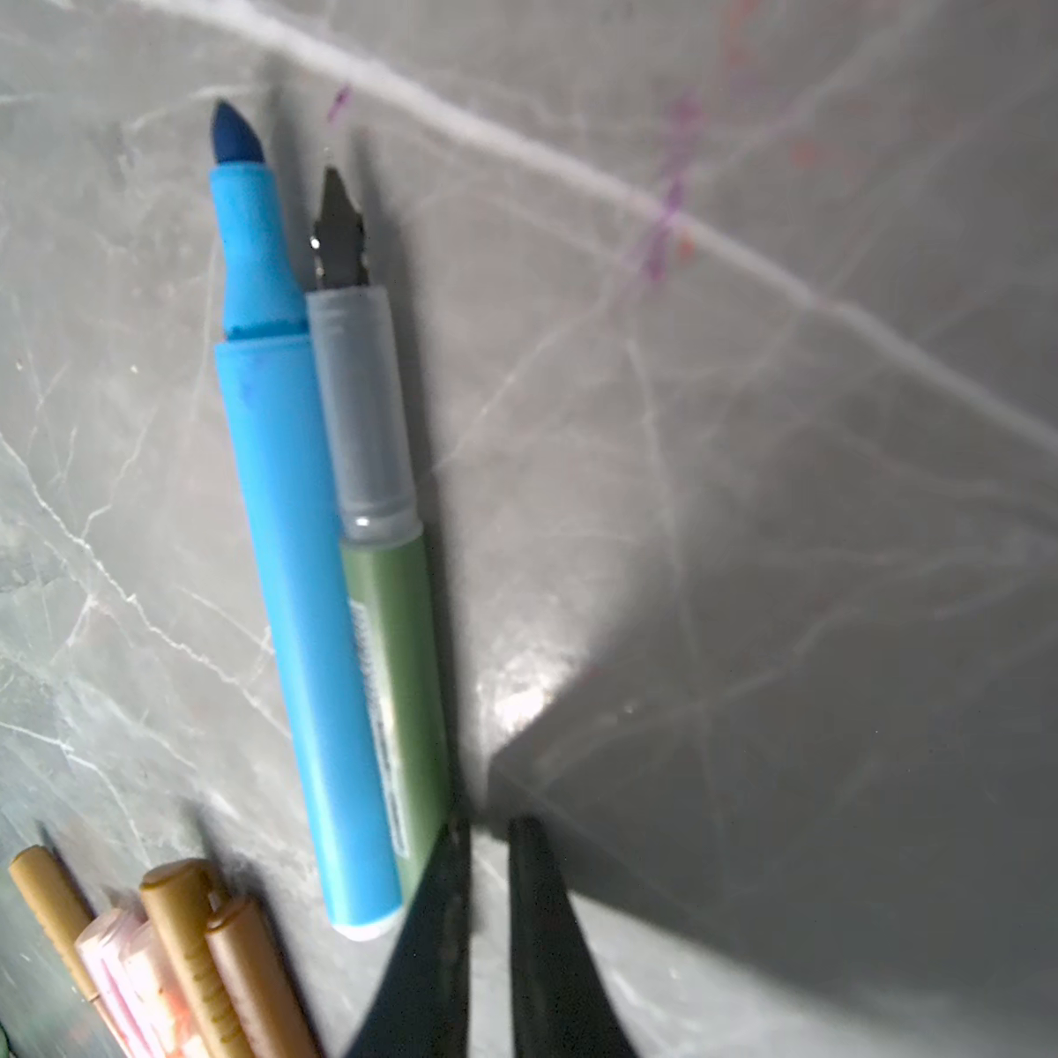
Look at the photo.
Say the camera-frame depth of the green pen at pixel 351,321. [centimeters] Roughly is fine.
About 7 centimeters
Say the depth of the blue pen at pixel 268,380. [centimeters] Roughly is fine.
About 8 centimeters
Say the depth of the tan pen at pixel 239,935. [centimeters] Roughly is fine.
About 14 centimeters
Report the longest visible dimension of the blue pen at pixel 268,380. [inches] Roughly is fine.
About 5 inches
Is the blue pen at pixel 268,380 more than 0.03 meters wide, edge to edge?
No
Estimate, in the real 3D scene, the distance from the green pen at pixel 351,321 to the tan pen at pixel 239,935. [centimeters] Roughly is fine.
About 14 centimeters
